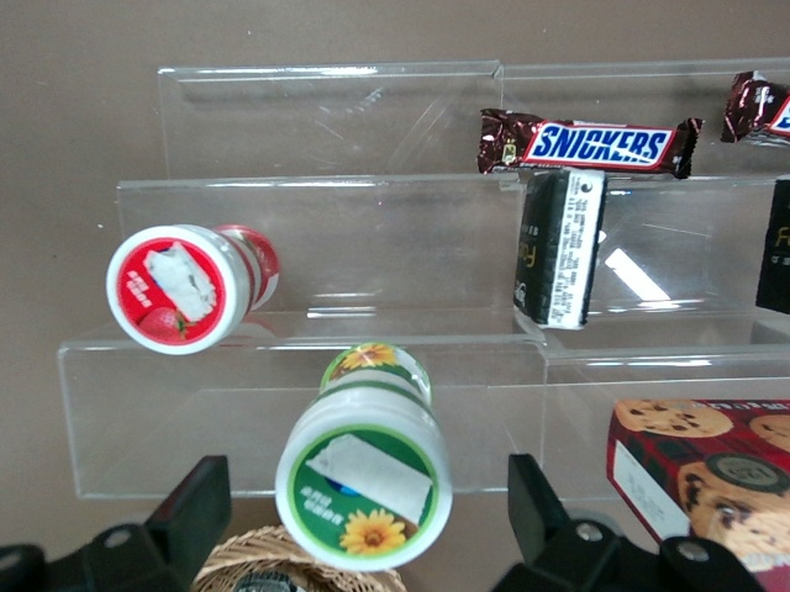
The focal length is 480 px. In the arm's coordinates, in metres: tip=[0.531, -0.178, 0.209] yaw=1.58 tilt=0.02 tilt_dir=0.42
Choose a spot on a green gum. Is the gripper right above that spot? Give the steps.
Green gum: pixel (367, 474)
Spot straight below the gripper: (370, 459)
Offset right in the picture ~ -0.001 m
Offset up in the picture ~ 0.003 m
Picture right, in the arm's axes = (cos(yaw), sin(yaw)) = (cos(1.58), sin(1.58)) = (-0.009, 1.000)
Picture up, in the arm's axes = (-sin(yaw), cos(yaw)) = (-1.000, -0.009)
Move = offset right * picture right + offset up * picture up = -0.001 * (-0.009, 1.000) + 0.003 * (-1.000, -0.009) = (-0.003, -0.001) m
Target = tip + move = (0.531, -0.178) + (-0.003, -0.001) = (0.528, -0.179) m
Distance to move = sqrt((-0.003)**2 + (-0.001)**2) = 0.003 m
Lined up (within 0.02 m)? 0.003 < 0.02, so yes
